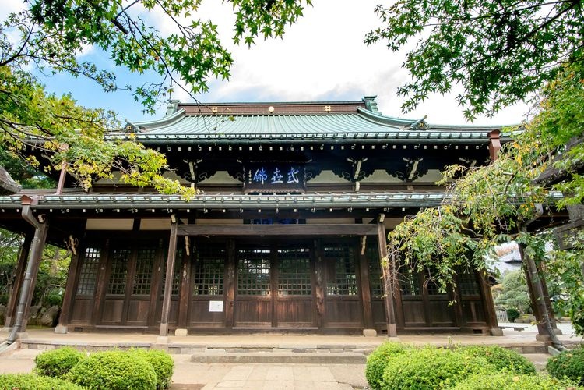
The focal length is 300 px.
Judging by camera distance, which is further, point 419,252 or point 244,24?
point 419,252

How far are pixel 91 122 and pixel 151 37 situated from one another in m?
1.65

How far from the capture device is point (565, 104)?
3053 mm

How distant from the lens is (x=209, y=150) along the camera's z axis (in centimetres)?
891

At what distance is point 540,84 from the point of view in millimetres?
4164

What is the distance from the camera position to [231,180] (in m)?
9.71

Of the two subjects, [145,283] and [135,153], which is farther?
[145,283]

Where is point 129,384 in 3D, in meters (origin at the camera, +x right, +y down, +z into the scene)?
(-2.02, 2.35, 3.71)

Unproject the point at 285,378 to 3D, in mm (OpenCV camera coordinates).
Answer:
(-119, 3299, 5348)

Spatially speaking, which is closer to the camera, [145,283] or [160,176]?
[160,176]

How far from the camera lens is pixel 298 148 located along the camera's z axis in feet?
29.5

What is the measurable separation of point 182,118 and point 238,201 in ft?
26.6

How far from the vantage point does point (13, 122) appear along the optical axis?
4.10 meters

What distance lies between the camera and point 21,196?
7.71 m

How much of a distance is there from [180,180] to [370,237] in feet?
20.9

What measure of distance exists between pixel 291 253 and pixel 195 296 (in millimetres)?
3160

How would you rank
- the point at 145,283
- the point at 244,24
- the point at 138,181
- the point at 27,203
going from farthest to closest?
the point at 145,283 > the point at 27,203 > the point at 138,181 > the point at 244,24

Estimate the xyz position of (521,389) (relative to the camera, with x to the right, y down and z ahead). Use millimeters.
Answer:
(1713, 1451, 2221)

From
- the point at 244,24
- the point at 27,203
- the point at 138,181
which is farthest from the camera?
the point at 27,203

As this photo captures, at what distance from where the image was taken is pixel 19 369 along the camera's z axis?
578cm

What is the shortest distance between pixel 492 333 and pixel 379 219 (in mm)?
4841

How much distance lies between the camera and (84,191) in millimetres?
9398

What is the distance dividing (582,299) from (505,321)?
2388 cm
